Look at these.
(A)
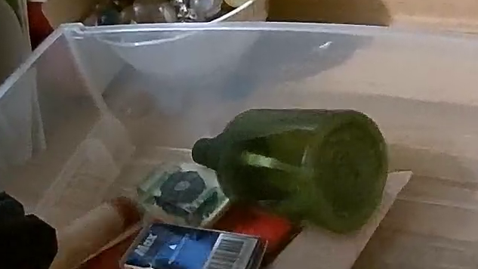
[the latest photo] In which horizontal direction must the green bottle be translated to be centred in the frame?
left
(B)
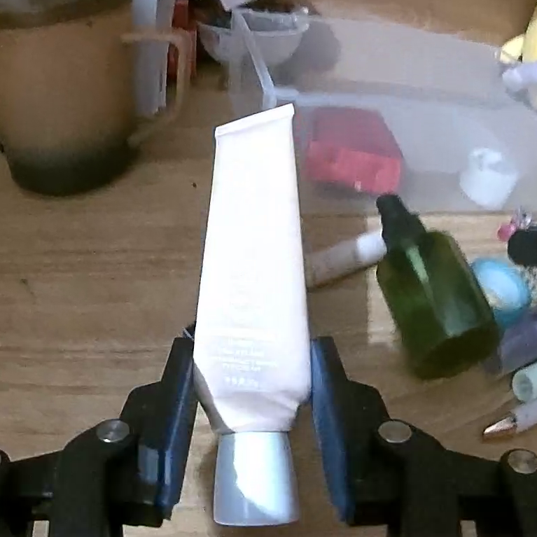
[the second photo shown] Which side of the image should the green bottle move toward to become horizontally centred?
left
